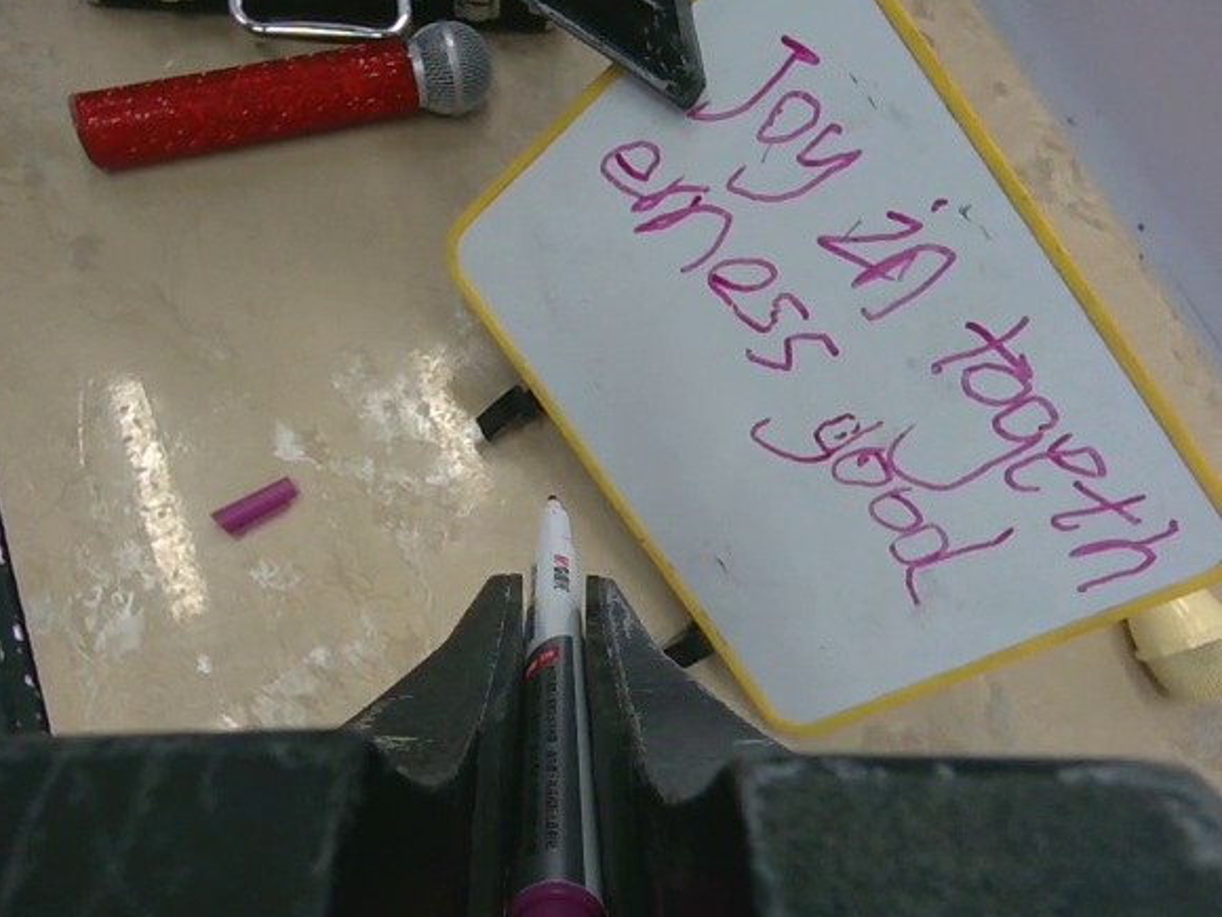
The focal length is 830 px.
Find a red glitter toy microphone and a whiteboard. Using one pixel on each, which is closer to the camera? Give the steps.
Red glitter toy microphone: at (190, 114), depth ≈ 44.8 cm
Whiteboard: at (784, 302), depth ≈ 33.6 cm
Comparison: 33.6 < 44.8
Closer: whiteboard
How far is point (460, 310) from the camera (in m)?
0.469
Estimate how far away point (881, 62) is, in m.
0.295
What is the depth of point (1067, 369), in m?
0.301
